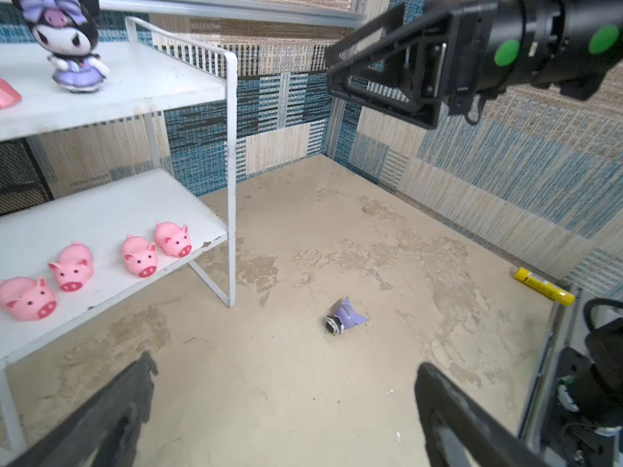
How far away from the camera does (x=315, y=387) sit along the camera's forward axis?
0.396 m

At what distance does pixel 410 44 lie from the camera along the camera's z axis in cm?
17.0

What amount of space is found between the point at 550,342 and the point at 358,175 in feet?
1.875

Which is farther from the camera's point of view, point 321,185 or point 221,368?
point 321,185

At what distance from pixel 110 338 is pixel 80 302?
17.9cm

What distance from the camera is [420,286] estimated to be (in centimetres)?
58.1

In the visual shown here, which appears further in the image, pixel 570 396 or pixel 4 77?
pixel 570 396

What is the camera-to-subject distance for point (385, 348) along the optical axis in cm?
46.5

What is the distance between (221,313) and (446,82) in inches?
16.49

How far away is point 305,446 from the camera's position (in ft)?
1.131

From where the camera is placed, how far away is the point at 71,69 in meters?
0.165

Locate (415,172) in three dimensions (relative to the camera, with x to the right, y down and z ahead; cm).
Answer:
(30.0, -17.2, 82.5)

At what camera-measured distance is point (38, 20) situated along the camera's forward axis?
0.143 m

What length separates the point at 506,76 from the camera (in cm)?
21.3

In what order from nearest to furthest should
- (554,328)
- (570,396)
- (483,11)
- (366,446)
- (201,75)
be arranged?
(483,11) → (201,75) → (366,446) → (570,396) → (554,328)

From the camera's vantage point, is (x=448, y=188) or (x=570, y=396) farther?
(x=448, y=188)

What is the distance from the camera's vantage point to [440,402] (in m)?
0.087

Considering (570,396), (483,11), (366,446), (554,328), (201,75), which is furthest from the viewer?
(554,328)

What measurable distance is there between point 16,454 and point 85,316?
0.193 meters

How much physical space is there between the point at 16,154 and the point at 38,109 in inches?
14.04

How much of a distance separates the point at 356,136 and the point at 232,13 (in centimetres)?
53.3

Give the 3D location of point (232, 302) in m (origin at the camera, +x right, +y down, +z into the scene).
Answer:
(-0.136, 0.109, 0.449)

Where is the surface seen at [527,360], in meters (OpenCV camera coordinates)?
(0.361, 0.200, 0.503)
